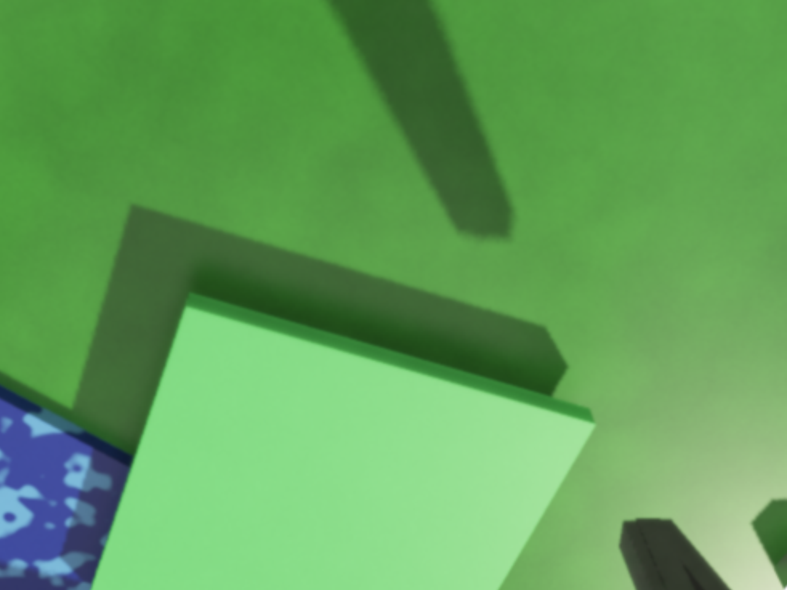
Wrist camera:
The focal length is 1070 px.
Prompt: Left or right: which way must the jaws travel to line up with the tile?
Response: right

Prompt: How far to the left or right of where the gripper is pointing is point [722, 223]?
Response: right: 6.7 cm

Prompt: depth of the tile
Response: 15.9 cm

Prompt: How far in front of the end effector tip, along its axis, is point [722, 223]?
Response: 1.7 cm

